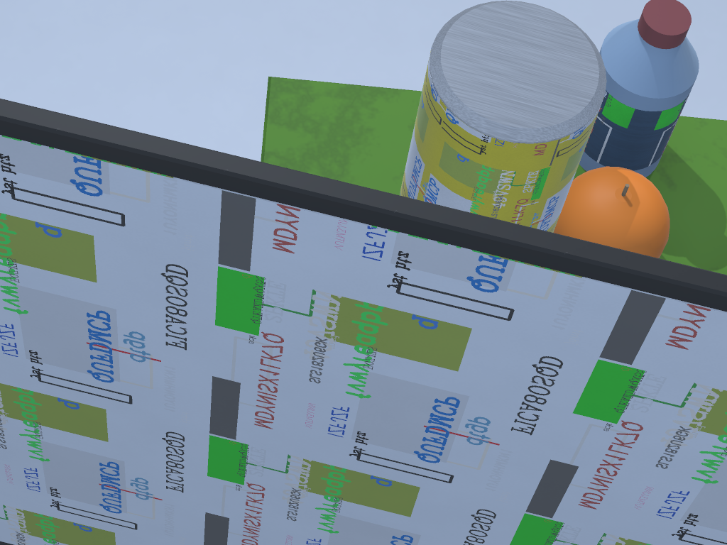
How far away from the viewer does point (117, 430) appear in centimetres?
67.4

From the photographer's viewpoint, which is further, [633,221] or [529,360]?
[633,221]

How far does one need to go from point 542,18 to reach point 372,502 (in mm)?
215

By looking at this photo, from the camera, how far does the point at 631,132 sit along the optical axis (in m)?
1.031

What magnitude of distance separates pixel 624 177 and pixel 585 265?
513mm

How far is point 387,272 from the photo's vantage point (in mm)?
527

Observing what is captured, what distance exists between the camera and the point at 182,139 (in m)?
2.170

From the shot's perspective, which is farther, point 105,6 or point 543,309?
point 105,6

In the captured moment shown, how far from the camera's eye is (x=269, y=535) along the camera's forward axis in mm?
733

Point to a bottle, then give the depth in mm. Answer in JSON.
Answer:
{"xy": [642, 89], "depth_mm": 998}

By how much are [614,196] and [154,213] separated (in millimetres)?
513

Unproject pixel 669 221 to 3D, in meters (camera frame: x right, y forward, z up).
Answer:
(0.190, 1.008, 0.032)

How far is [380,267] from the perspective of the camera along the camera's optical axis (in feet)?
1.724

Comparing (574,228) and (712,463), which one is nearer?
(712,463)

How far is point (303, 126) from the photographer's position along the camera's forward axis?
107.7 centimetres

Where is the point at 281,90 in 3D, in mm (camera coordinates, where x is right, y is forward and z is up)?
(-55, 1091, 123)

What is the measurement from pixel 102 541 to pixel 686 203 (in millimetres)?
482

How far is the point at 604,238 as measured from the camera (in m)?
0.986
